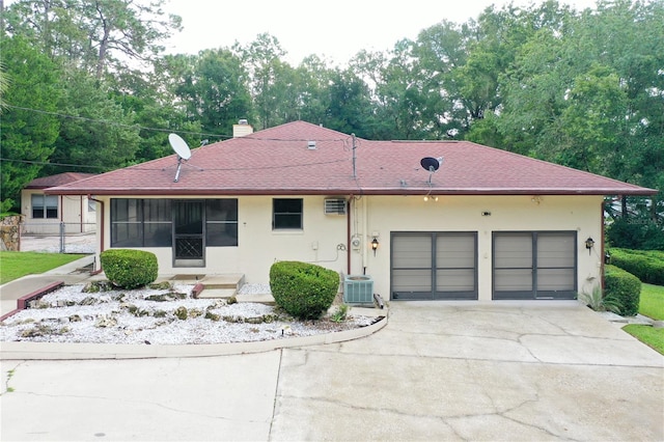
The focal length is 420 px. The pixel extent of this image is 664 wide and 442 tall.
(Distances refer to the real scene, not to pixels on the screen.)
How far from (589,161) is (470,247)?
15.0 meters

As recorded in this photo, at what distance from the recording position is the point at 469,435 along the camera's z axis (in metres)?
4.31

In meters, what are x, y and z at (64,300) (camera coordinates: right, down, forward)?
(-5.24, 1.56, 8.25)

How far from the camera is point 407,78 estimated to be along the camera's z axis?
3534 centimetres

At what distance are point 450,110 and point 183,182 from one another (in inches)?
1092

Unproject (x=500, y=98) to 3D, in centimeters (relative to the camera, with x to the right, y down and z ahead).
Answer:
(1213, -885, 3027)

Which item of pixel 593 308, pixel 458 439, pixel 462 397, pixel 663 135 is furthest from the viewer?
pixel 663 135

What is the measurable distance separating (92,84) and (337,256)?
925 inches

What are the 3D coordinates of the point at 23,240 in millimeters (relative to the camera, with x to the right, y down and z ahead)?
(-13934, 866, 18984)

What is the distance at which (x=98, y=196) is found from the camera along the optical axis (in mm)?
10102

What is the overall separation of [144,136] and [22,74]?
32.3 ft

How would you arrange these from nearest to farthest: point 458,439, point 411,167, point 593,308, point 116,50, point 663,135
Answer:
point 458,439
point 593,308
point 411,167
point 663,135
point 116,50

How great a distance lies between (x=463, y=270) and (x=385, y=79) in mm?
29726

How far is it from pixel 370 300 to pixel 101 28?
35.2m

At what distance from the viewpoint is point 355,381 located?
5.55 meters

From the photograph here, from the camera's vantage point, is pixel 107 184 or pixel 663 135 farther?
pixel 663 135

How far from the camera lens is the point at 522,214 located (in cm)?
1037

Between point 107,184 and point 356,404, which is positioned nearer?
point 356,404

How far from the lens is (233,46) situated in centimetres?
3891

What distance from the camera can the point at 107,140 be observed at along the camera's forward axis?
24.8 metres

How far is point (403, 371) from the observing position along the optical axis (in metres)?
5.94

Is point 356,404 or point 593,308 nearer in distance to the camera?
point 356,404

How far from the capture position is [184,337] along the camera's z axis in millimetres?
6664
